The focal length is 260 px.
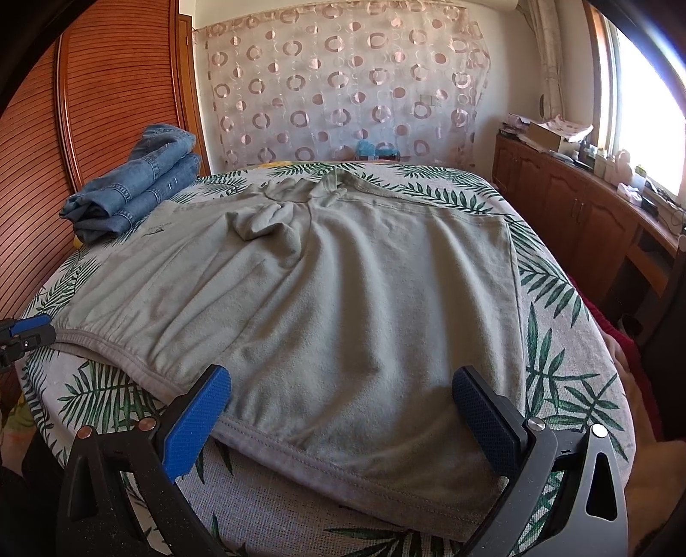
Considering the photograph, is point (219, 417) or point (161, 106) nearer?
point (219, 417)

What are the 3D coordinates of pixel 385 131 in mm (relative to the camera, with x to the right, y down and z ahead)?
(333, -1223, 1721)

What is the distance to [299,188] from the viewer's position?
0.981 ft

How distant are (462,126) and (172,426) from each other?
2.19 meters

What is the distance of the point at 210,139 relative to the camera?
183.2cm

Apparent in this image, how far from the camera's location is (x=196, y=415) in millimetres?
75

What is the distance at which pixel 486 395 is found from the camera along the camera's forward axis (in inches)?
3.06

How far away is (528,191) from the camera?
1.27 m

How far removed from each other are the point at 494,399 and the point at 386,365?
0.155 feet

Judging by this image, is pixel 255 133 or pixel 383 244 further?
pixel 255 133

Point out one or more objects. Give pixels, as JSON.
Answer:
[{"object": "wooden wardrobe", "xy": [99, 120]}, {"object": "wooden cabinet", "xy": [570, 214]}]

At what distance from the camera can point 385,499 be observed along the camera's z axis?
6.6 centimetres

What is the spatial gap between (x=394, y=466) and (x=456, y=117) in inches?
84.31

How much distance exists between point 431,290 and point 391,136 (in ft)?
6.58

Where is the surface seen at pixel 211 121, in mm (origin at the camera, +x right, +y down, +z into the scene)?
(-1101, -1464, 1718)

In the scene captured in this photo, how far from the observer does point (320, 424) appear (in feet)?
0.29

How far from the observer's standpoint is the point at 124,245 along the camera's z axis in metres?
0.25

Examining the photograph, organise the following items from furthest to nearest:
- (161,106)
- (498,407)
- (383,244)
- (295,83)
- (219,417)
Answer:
(295,83) > (161,106) > (383,244) > (219,417) > (498,407)
